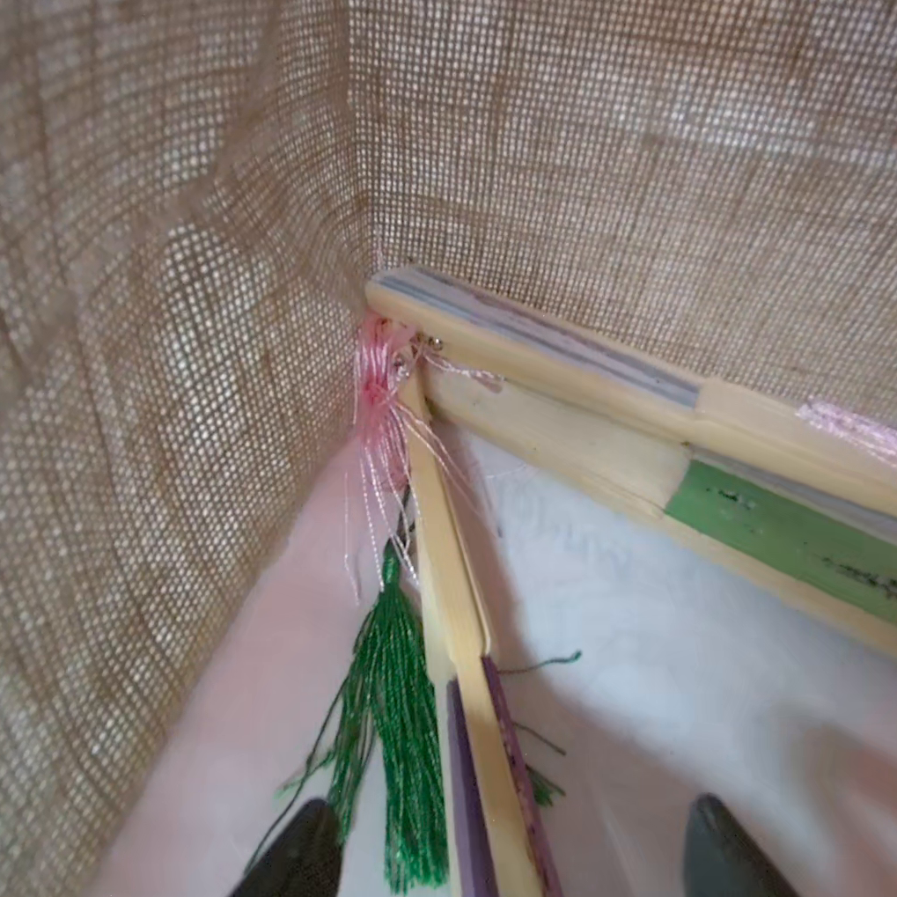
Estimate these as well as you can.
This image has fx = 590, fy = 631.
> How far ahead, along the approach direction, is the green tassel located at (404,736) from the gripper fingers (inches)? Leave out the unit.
2.0
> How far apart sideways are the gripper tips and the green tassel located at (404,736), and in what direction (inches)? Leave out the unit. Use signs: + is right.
-1.2
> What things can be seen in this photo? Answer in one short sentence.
There are some hand fans with pink and green tassels inside a fabric-sided container, and the two dark gripper tips.
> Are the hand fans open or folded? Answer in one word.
Folded
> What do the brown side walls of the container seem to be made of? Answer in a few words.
Coarse woven fabric, like burlap
